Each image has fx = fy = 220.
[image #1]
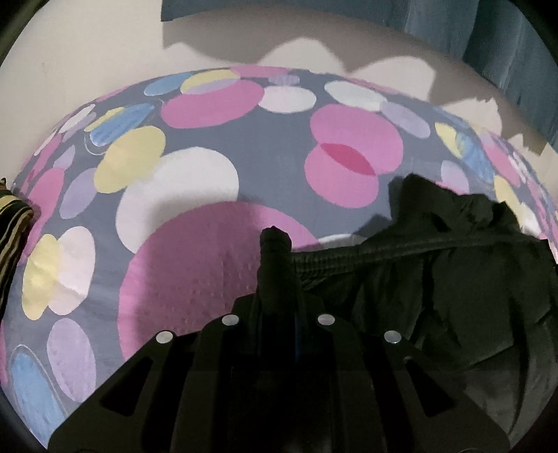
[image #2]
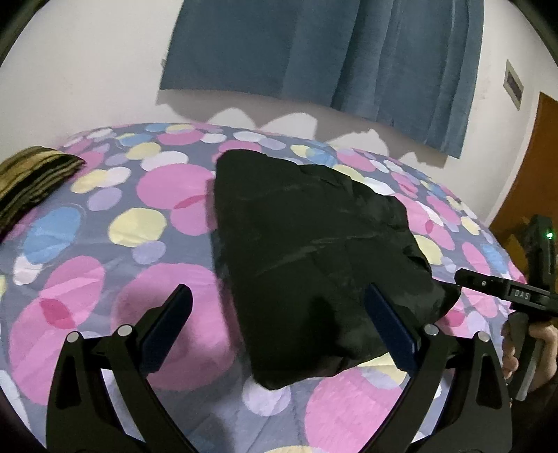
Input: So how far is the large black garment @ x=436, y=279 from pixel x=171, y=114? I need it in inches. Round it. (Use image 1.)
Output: approximately 14 inches
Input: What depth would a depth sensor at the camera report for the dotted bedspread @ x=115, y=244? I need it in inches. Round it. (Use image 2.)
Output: approximately 10 inches
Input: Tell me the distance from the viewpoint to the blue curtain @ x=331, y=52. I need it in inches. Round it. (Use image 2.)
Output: approximately 23 inches
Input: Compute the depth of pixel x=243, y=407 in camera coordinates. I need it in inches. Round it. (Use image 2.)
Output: approximately 6 inches
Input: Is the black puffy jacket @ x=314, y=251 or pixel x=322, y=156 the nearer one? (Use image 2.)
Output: the black puffy jacket @ x=314, y=251
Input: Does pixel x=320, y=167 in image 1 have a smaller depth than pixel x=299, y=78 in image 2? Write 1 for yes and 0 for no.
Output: 1
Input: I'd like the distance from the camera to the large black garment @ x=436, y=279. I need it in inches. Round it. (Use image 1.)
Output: approximately 5 inches
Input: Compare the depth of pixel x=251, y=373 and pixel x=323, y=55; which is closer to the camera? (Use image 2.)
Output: pixel x=251, y=373
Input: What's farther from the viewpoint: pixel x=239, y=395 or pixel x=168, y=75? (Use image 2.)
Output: pixel x=168, y=75
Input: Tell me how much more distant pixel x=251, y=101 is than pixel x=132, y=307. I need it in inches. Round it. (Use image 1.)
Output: approximately 5 inches
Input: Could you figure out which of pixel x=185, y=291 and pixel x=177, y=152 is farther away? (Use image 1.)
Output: pixel x=177, y=152
